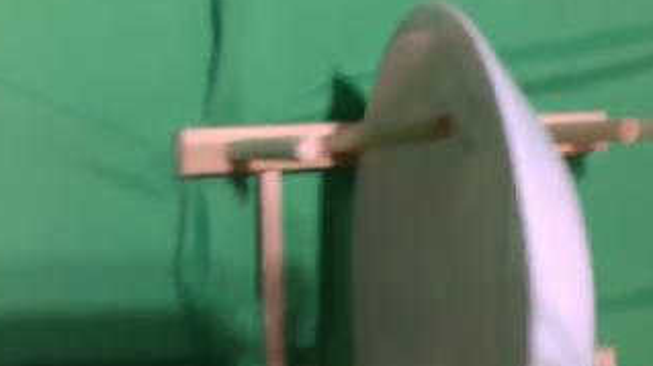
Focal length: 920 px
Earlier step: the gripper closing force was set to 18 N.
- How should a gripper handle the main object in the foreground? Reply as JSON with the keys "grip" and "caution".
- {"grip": "pinch the thin rim gently", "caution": "lift it clear of the rods without knocking them"}
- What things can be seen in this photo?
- A pale plate-like disc and a wooden rack with rods
- The point at (101,240) — depth, in centimeters?
- In this image, the depth of the point at (101,240) is roughly 38.0 cm.
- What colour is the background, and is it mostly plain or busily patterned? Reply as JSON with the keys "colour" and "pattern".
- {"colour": "green", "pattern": "mostly plain"}
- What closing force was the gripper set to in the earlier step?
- 18 N
